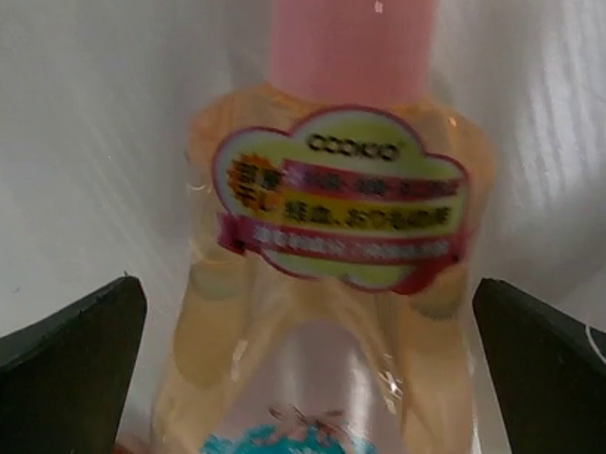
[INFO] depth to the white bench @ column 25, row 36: 143 mm
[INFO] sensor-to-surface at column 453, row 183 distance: 98 mm
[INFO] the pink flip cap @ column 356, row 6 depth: 94 mm
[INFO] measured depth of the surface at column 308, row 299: 109 mm
